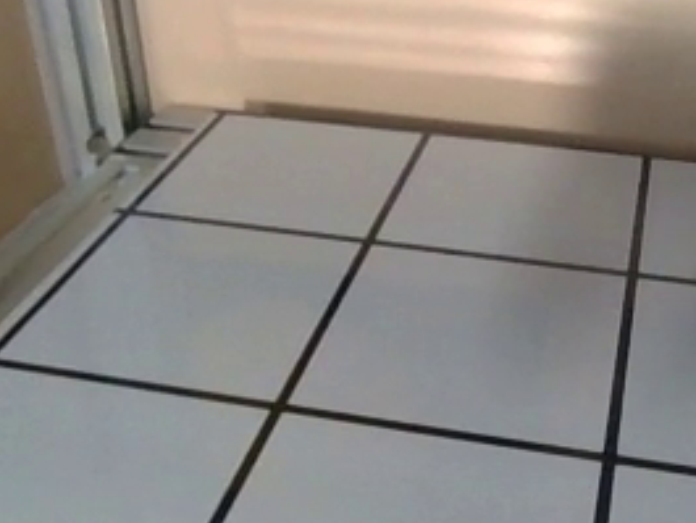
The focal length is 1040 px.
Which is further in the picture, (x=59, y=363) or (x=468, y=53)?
(x=468, y=53)

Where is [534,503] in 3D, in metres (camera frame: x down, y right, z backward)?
(0.065, 0.051, -0.276)

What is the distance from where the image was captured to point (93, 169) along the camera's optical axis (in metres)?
0.525

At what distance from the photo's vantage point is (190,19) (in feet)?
1.726

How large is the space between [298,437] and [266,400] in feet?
0.066

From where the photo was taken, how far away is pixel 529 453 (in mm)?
293

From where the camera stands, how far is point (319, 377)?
32.8 cm

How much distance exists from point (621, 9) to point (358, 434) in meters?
0.254

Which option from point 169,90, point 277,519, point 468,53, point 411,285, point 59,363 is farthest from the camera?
point 169,90

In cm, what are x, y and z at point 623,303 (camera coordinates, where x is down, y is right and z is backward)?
(1.5, 9.7, -35.6)

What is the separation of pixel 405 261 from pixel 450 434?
3.82 inches

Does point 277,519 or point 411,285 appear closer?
point 277,519

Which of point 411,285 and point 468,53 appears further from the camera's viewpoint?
point 468,53

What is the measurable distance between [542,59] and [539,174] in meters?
0.072

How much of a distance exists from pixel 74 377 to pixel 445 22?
0.249m

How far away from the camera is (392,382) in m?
0.324

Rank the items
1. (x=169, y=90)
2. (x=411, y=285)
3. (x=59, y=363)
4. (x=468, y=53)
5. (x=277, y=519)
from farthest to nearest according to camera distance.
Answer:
(x=169, y=90) > (x=468, y=53) > (x=411, y=285) > (x=59, y=363) > (x=277, y=519)

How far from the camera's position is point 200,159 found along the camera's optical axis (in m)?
0.459

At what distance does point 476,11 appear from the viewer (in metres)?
0.478

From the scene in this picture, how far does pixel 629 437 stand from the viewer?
296mm

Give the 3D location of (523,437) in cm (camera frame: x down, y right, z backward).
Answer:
(5.1, 5.2, -29.9)

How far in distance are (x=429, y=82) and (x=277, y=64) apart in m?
0.078

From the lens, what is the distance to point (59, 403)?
1.059 ft
